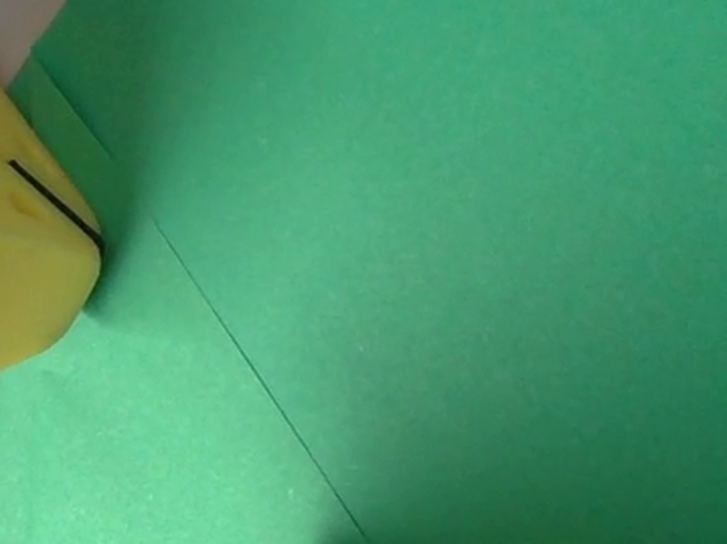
point [401, 502] distance from lens	8.8 centimeters
sensor-to-point [86, 231] distance	9.7 centimeters
depth to point [92, 233]	9.8 centimeters
point [434, 164] camera distance	8.2 centimeters
